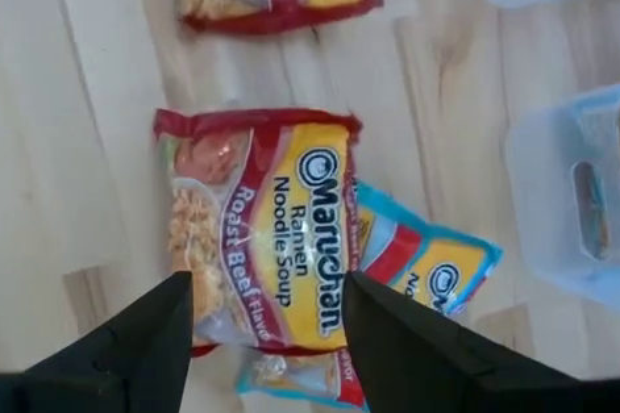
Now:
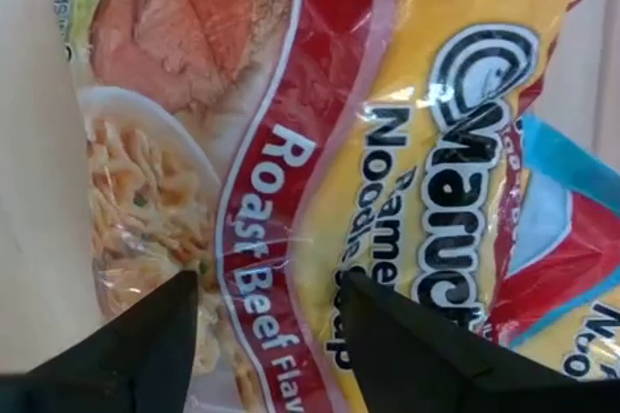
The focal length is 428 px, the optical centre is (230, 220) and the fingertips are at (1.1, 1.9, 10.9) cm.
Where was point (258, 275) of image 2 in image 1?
[238, 256]
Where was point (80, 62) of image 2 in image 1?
[171, 168]
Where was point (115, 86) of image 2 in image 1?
[185, 176]
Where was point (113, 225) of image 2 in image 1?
[180, 232]
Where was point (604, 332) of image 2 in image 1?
[413, 285]
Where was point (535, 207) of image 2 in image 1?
[377, 230]
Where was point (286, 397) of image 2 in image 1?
[256, 322]
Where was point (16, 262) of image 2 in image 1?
[127, 263]
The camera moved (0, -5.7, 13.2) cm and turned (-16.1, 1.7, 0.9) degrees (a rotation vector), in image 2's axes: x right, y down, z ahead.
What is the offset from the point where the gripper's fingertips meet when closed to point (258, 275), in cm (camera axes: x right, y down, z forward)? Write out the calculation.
In image 1: (238, 256)
Lens distortion: small
Corrected for the turn = (238, 256) rotated by (16.1, -1.7, -0.9) degrees = (225, 135)
Shift in y = 135 − 275 = -140 px
Pixels from centre = 135 − 220 = -85 px
Depth = (focal length × move down − pixels from centre × move ahead) ÷ shift = (428 × (-5.7) − (-85) × 13.2) ÷ (-140) = (-2439.6 − (-1122)) ÷ (-140) = -1317.6 ÷ (-140) = 9.4 cm
Right of the camera = (x − centre x) × depth ÷ focal length = (258 − 230) × 9.4 ÷ 428 = 0.6 cm
Down from the camera = (y − centre y) × depth ÷ focal length = (275 − 220) × 9.4 ÷ 428 = 1.2 cm
From the fingertips = (right, down, depth) − fingertips = (0.6, 1.2, 9.4) − (1.1, 1.9, 10.9) = (-0.5, -0.7, -1.5) cm
Between the fingers? maybe
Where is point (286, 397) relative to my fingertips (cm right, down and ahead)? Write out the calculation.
In image 1: (256, 322)
Lens distortion: small
Corrected for the turn = (256, 322) rotated by (16.1, -1.7, -0.9) degrees = (243, 199)
Shift in y = 199 − 397 = -198 px
Pixels from centre = 199 − 220 = -21 px
Depth = (focal length × move down − pixels from centre × move ahead) ÷ shift = (428 × (-5.7) − (-21) × 13.2) ÷ (-198) = (-2439.6 − (-277.2)) ÷ (-198) = -2162.4 ÷ (-198) = 10.9 cm
Right of the camera = (x − centre x) × depth ÷ focal length = (286 − 230) × 10.9 ÷ 428 = 1.4 cm
Down from the camera = (y − centre y) × depth ÷ focal length = (397 − 220) × 10.9 ÷ 428 = 4.5 cm
From the fingertips = (right, down, depth) − fingertips = (1.4, 4.5, 10.9) − (1.1, 1.9, 10.9) = (0.3, 2.6, 0.0) cm
Between the fingers? no
